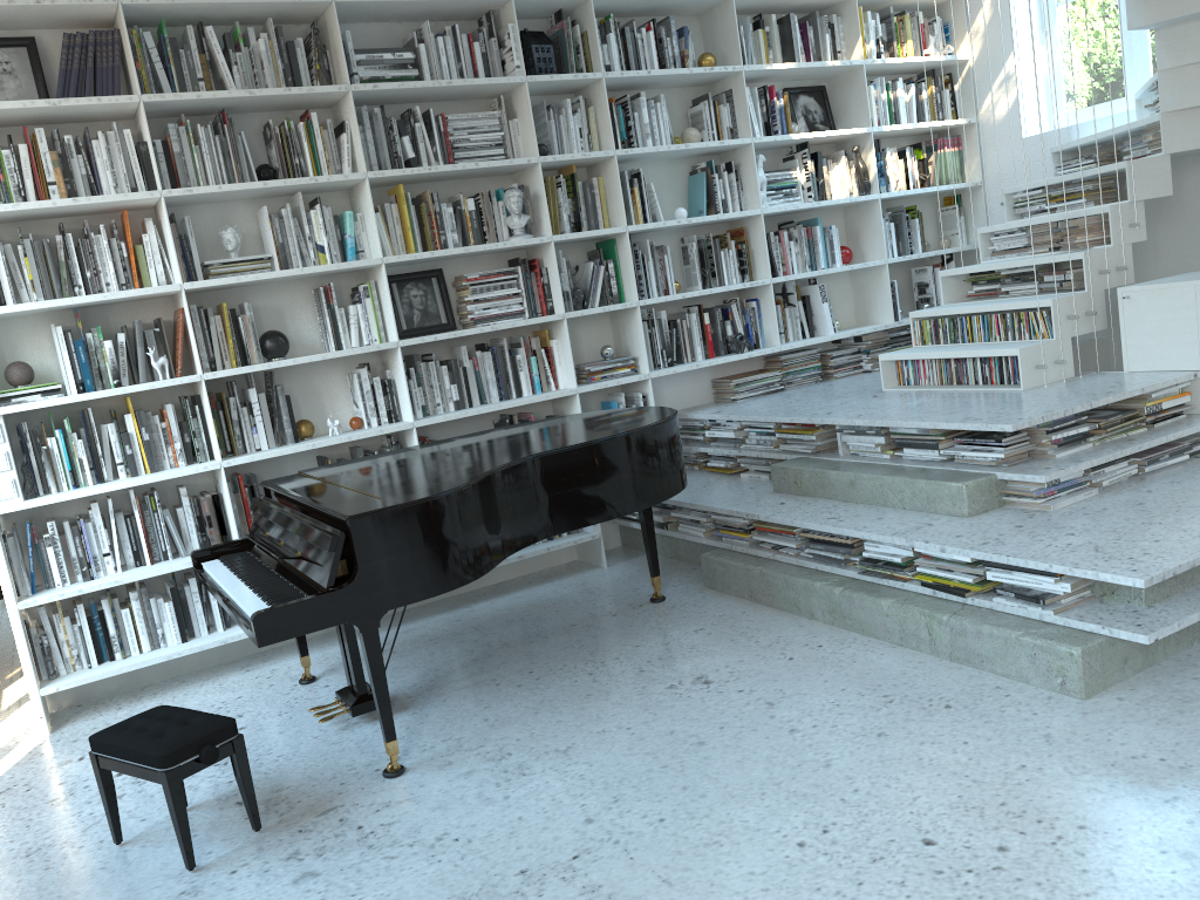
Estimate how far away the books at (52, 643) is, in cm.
420.9
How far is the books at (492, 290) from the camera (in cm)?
501.9
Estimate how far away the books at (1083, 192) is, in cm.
503.4
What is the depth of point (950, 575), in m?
3.475
